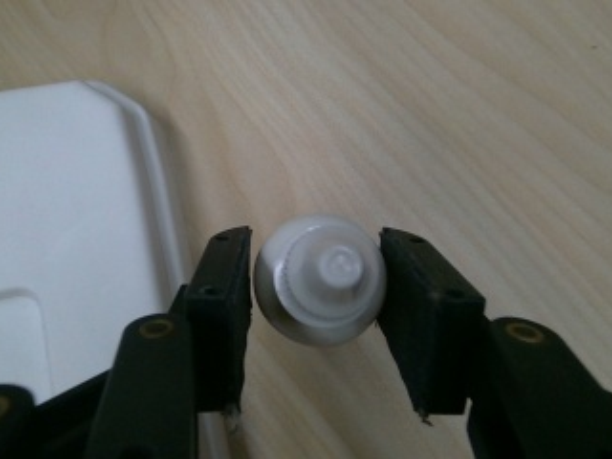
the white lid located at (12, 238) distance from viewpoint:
112 mm
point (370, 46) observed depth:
161 mm
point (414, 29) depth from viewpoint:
163 mm
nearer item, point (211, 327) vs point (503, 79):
point (211, 327)
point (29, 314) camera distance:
114 mm
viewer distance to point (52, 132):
117 mm
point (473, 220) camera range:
153 mm
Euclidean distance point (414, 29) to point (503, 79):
39 mm
